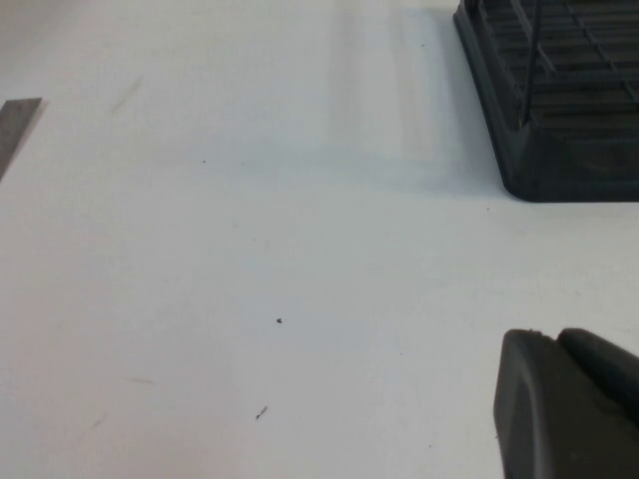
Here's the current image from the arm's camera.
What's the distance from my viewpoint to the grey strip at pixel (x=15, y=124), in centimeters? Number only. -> 46.8
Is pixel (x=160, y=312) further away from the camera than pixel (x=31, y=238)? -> no
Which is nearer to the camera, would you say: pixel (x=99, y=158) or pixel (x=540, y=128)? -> pixel (x=540, y=128)
